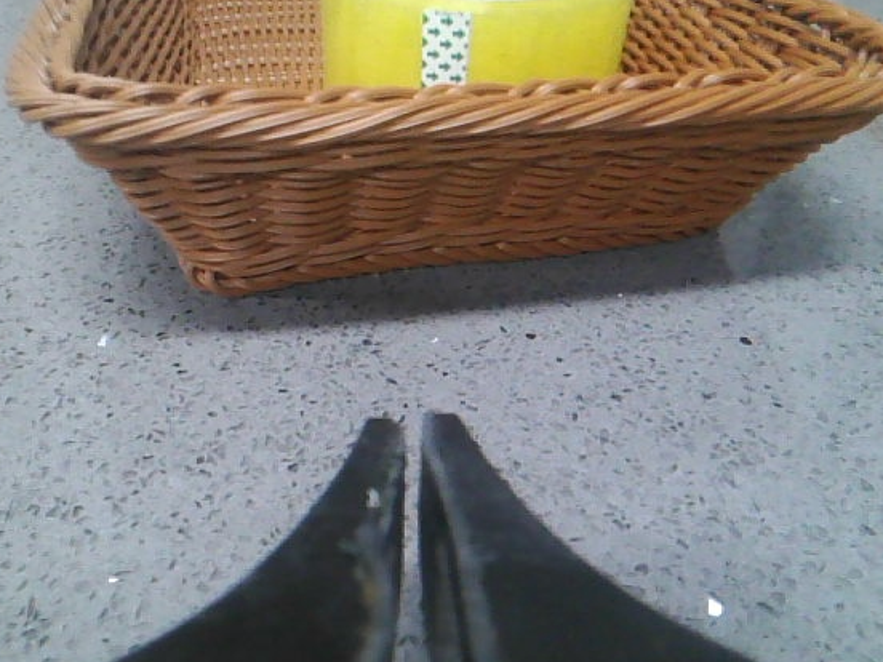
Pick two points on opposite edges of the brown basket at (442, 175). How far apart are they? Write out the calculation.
Physical size ≈ 20.5 cm
Edges: (23, 114), (875, 114)
Size in the image = 875 - 23 = 852 px
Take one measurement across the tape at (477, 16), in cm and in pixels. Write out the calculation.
Physical size ≈ 10.6 cm
Edges: (321, 17), (633, 5)
Size in the image = sqrt((633 - 321)^2 + (17 - 5)^2) = 312 px
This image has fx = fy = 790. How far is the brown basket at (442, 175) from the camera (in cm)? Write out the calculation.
Distance from the camera = focal length * physical size / size in the image = 790 * 20.5 / 852 = 19.0 cm
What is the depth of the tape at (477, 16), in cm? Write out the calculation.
Distance from the camera = focal length * physical size / size in the image = 790 * 10.6 / 312 = 26.8 cm
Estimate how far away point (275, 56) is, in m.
0.354
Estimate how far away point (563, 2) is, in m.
0.252
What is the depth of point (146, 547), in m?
0.154
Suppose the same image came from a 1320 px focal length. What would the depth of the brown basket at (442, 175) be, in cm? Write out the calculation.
Distance from the camera = focal length * physical size / size in the image = 1320 * 20.5 / 852 = 31.8 cm
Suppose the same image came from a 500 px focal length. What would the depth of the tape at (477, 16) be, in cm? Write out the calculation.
Distance from the camera = focal length * physical size / size in the image = 500 * 10.6 / 312 = 17.0 cm
